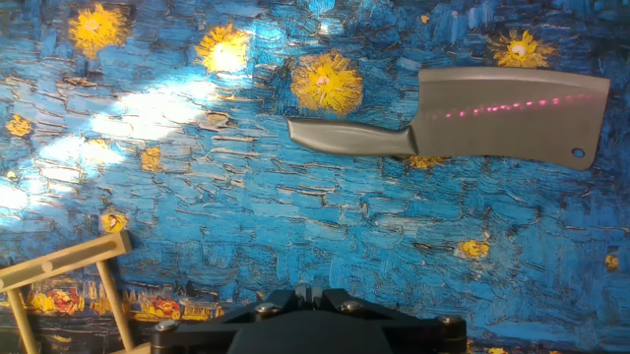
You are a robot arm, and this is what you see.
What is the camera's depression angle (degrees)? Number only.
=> 86
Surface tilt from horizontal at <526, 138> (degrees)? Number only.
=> 5
